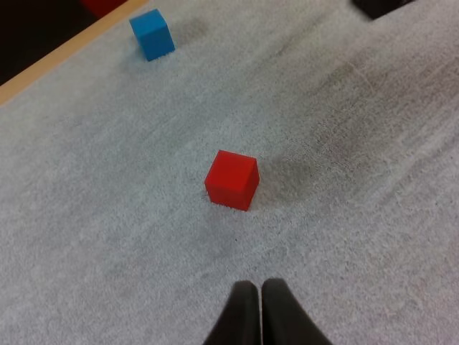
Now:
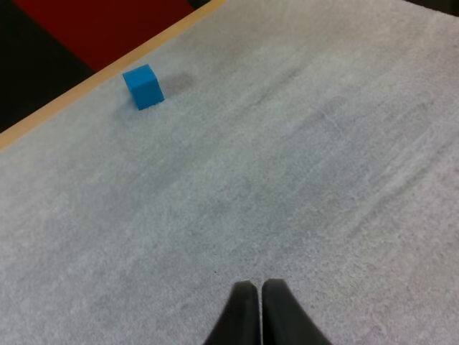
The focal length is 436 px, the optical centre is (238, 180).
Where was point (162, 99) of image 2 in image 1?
[173, 49]
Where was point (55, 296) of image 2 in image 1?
[67, 263]
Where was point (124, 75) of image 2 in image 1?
[131, 21]
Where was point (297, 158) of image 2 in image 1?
[323, 116]
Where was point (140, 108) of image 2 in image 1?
[149, 59]
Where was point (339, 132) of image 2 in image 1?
[369, 87]
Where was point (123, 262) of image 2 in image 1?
[138, 228]
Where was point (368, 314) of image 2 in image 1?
[403, 287]
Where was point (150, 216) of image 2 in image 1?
[165, 179]
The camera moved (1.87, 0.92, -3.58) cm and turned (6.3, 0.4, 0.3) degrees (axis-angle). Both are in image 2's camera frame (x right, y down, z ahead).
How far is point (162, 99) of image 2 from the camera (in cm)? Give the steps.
In image 1: (173, 49)
Lens distortion: small
Without the rotation = (173, 49) rotated by (-6.3, -0.4, -0.3) degrees = (171, 100)
Disparity in x = 171 - 162 = 9 px, too small to triangulate
Depth by eye ≈ 60.9 cm
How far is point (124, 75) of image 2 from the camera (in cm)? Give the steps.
In image 1: (131, 21)
Lens distortion: small
Without the rotation = (131, 21) rotated by (-6.3, -0.4, -0.3) degrees = (131, 74)
Disparity in x = 131 - 124 = 7 px, too small to triangulate
Depth by eye ≈ 59.5 cm
